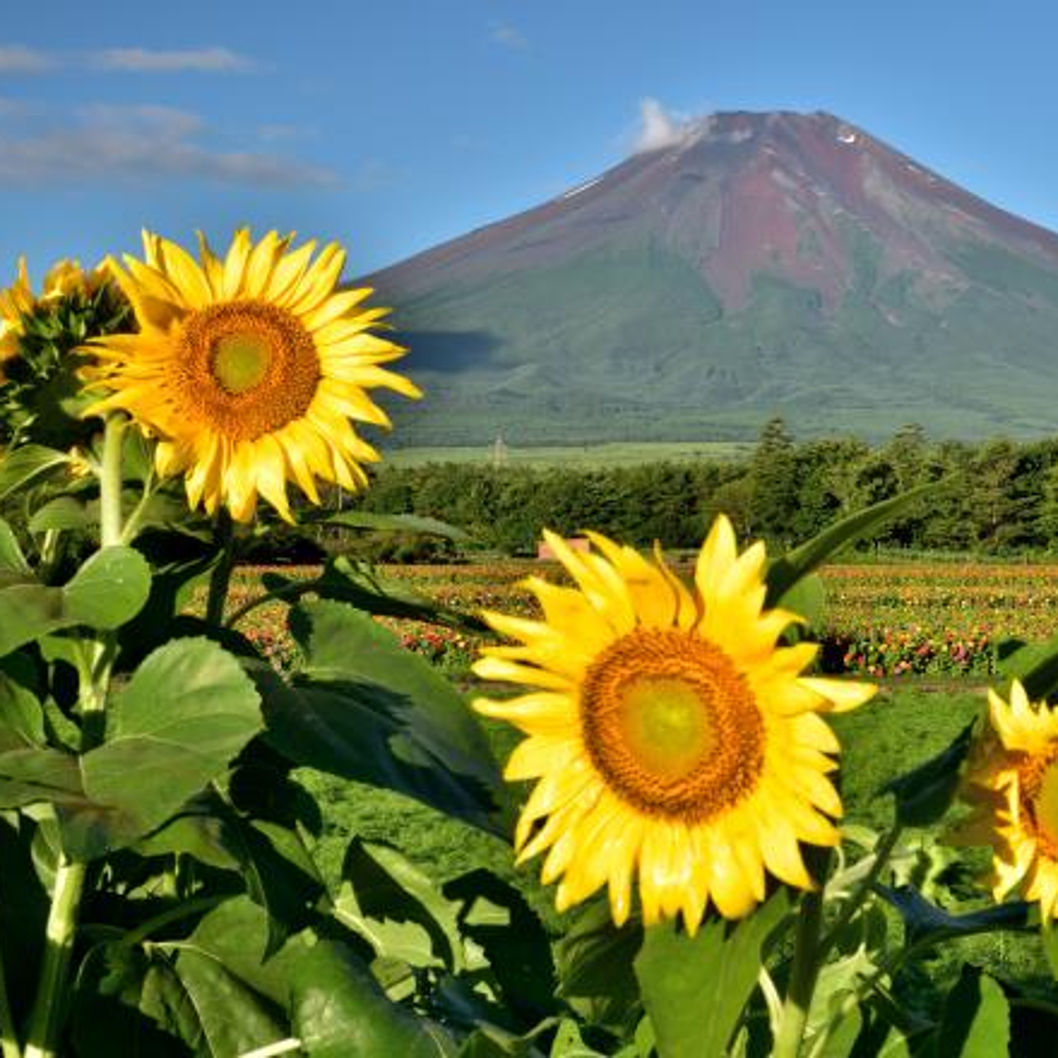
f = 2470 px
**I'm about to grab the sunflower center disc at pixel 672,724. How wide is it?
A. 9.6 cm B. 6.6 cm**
A

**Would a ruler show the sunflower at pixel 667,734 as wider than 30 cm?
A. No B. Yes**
A

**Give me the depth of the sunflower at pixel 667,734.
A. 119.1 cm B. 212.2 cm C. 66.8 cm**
A

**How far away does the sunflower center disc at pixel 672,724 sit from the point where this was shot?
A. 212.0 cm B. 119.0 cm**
B

